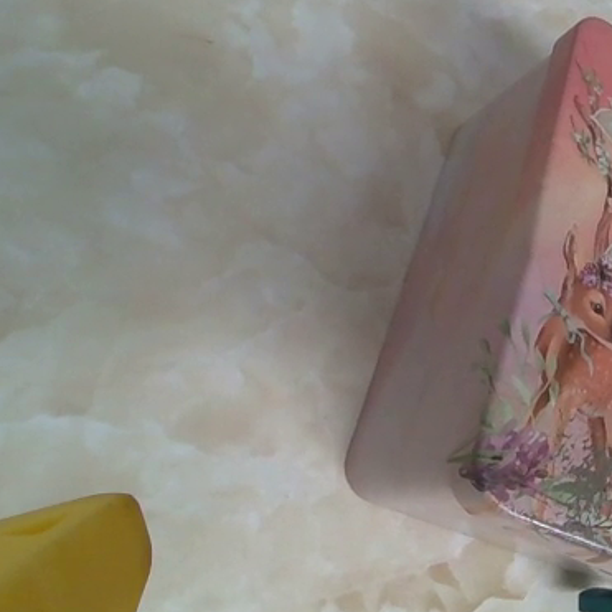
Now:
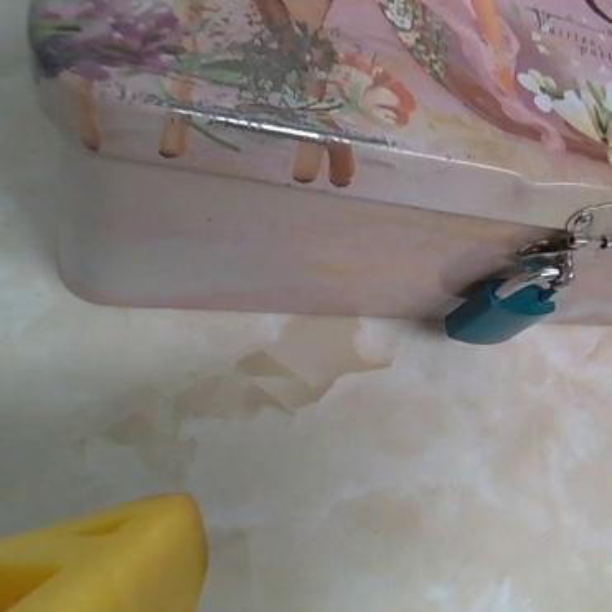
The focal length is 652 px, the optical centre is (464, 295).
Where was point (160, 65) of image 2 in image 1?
[533, 487]
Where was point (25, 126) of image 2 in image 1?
[356, 336]
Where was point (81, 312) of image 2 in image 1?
[348, 500]
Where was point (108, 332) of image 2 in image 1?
[359, 520]
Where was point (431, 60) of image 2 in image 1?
out of view
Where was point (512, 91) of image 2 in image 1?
out of view
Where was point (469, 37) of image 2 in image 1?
out of view
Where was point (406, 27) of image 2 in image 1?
out of view
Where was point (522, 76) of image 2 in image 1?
out of view
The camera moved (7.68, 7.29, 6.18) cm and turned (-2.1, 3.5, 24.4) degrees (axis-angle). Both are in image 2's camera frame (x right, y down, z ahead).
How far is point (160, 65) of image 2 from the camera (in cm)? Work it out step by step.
In image 1: (533, 487)
Lens distortion: small
Without the rotation = (533, 487) rotated by (2.1, -3.5, -24.4) degrees = (560, 424)
Disparity in x = 560 - 160 = 400 px
Pixels from centre = 560 - 464 = 96 px
Depth = (focal length * move right - pixels from centre * move ahead) / disparity = (652 * 7.68 - 96 * 6.18) / 400 = (5007.36 - 593.28) / 400 = 4414.08 / 400 = 11.0 cm
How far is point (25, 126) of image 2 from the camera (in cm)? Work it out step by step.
In image 1: (356, 336)
Lens distortion: too large to triangulate
Estimated depth: about 18.1 cm
